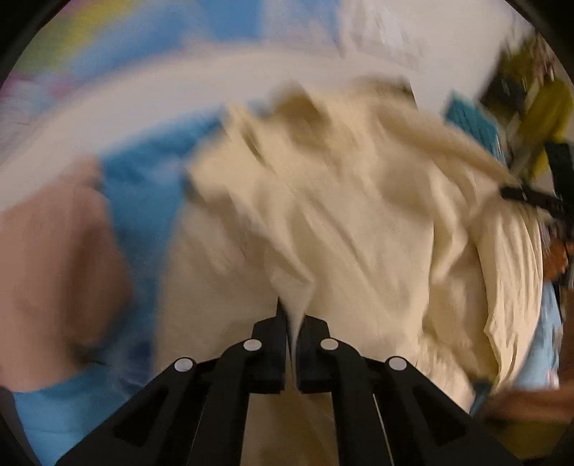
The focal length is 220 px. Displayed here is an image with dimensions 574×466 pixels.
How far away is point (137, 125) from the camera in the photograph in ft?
0.652

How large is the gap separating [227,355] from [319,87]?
0.381 metres

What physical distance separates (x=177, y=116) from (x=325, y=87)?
24.1 cm

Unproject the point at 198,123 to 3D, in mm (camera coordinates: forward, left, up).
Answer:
(244, 118, 166)

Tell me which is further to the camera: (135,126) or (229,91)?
(229,91)

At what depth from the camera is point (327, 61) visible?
0.823 ft

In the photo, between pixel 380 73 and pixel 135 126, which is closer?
pixel 135 126

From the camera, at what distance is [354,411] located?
0.138ft

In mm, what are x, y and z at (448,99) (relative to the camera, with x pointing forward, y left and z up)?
(458, -541, 497)

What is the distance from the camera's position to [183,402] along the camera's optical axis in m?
0.047

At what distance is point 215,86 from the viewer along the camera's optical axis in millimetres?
218

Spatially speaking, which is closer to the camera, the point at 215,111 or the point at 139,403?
the point at 139,403

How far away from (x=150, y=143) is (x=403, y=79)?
0.511 m

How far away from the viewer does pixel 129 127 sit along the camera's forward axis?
0.634 feet

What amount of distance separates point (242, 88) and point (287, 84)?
72 mm

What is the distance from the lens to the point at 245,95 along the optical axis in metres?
0.250

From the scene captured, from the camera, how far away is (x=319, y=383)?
61 mm
